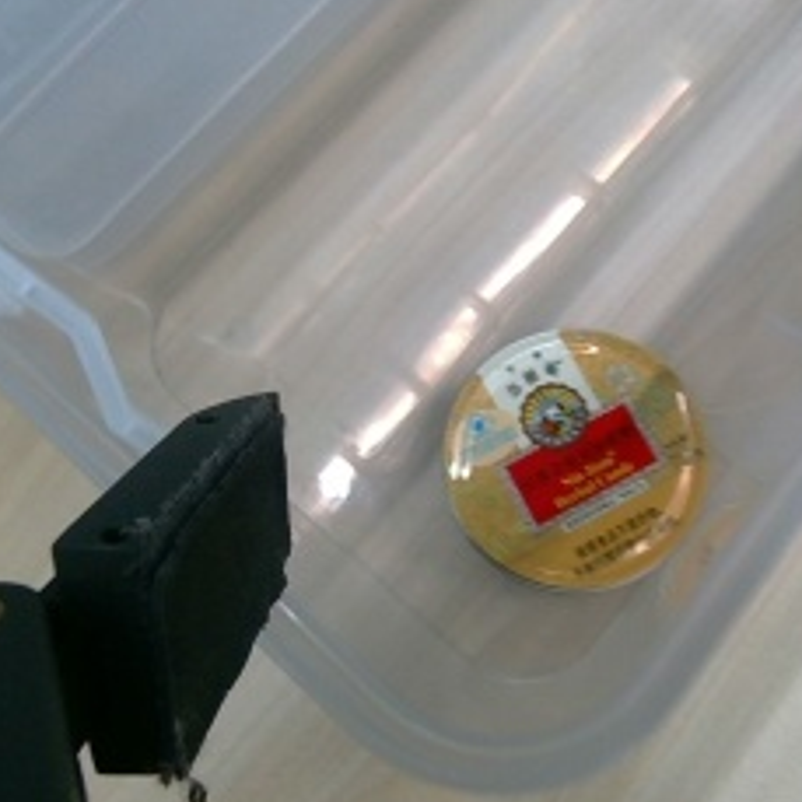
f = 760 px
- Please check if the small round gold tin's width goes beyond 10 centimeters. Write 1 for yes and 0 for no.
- 0
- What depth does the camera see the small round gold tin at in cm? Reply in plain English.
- The distance between the lens and the small round gold tin is 19.9 centimeters.
